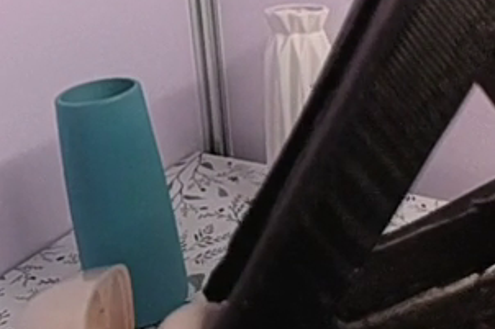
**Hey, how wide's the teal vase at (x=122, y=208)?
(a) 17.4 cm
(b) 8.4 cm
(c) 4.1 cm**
b

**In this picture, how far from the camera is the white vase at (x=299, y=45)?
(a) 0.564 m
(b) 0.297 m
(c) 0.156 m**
a

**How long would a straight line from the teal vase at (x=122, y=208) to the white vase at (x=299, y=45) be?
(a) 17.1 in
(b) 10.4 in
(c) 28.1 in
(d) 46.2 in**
b

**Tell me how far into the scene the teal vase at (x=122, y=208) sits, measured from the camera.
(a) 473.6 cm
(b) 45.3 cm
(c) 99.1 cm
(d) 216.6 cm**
b

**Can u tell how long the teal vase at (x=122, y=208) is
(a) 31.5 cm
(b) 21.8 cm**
b

